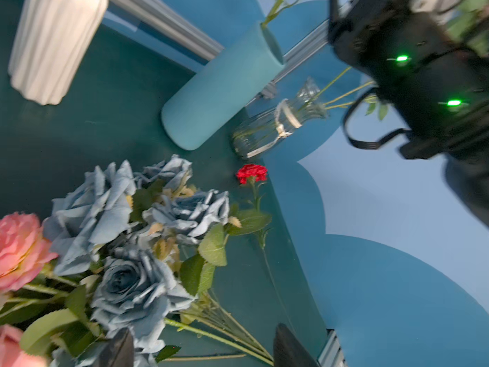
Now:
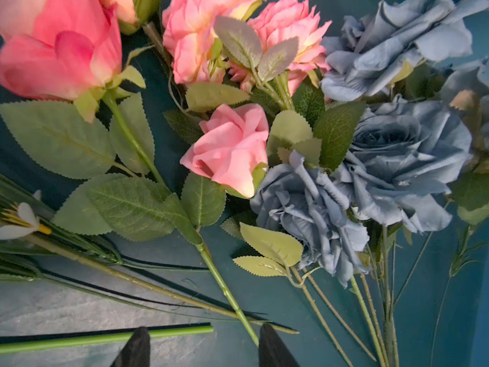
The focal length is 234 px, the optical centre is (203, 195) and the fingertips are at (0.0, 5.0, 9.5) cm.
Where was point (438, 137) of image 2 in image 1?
[150, 269]
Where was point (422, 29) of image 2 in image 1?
[92, 223]
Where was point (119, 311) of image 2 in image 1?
out of view
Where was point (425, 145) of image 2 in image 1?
[147, 276]
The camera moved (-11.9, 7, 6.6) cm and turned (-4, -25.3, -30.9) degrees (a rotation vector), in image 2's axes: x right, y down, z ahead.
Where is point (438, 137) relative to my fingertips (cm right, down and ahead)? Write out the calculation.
Match in image 1: (150, 269)
Lens distortion: small
Without the rotation = (150, 269) rotated by (4, 25.3, 30.9) degrees = (225, 241)
Disparity in x = 225 - 438 = -213 px
Pixels from centre = 225 - 203 = 22 px
Depth = (focal length * move right - pixels from centre * move ahead) / disparity = (234 * (-11.9) - 22 * 6.6) / (-213) = (-2784.6 - 145.2) / (-213) = -2929.8 / (-213) = 13.8 cm
Right of the camera ≈ 13.9 cm
Down from the camera ≈ -3.2 cm
From the fingertips = (right, down, depth) - fingertips = (13.9, -3.2, 13.8) - (0.0, 5.0, 9.5) = (13.9, -8.2, 4.3) cm
Between the fingers? no
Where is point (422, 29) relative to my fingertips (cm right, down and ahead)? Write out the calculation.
Match in image 1: (92, 223)
Lens distortion: small
Without the rotation = (92, 223) rotated by (4, 25.3, 30.9) degrees = (204, 176)
Disparity in x = 204 - 422 = -218 px
Pixels from centre = 204 - 203 = 1 px
Depth = (focal length * move right - pixels from centre * move ahead) / disparity = (234 * (-11.9) - 1 * 6.6) / (-218) = (-2784.6 - 6.6) / (-218) = -2791.2 / (-218) = 12.8 cm
Right of the camera ≈ 11.9 cm
Down from the camera ≈ -8.5 cm
From the fingertips = (right, down, depth) - fingertips = (11.9, -8.5, 12.8) - (0.0, 5.0, 9.5) = (11.9, -13.5, 3.3) cm
Between the fingers? no
